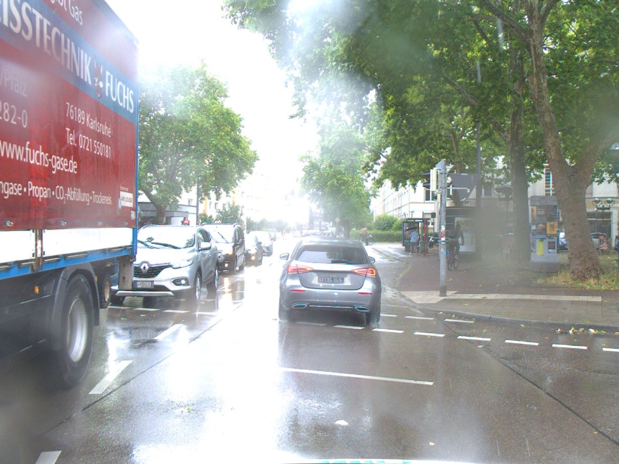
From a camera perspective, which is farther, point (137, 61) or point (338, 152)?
point (338, 152)

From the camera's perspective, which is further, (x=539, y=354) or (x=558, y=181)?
(x=558, y=181)

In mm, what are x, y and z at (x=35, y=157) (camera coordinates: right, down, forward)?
(-2115, -547, 4886)

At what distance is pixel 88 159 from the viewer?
6211 millimetres

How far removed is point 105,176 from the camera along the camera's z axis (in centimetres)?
659

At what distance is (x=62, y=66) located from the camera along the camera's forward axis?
556 centimetres

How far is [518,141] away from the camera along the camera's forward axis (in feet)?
90.0

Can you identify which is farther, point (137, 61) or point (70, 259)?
point (137, 61)

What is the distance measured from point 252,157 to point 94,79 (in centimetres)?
5398

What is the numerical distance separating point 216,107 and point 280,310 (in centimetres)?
5043

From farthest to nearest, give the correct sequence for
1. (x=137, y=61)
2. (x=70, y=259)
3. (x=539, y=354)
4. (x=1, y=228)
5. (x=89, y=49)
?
1. (x=539, y=354)
2. (x=137, y=61)
3. (x=89, y=49)
4. (x=70, y=259)
5. (x=1, y=228)

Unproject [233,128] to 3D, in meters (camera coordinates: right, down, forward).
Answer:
(-6.77, -8.84, 55.85)

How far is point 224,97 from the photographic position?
64.3 m

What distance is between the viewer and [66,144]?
18.2ft

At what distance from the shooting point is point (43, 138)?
5.09 m

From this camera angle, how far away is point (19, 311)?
5.49 metres

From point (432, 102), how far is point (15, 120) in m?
29.9

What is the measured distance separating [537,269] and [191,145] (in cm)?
4139

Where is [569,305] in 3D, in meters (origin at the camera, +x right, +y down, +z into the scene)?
(5.61, 1.52, 13.34)

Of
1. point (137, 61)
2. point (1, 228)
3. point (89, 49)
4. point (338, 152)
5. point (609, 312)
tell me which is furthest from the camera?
point (338, 152)

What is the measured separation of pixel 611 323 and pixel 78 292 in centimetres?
924

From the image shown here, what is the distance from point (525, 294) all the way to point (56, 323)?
13193 millimetres

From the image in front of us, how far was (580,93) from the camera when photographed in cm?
2786
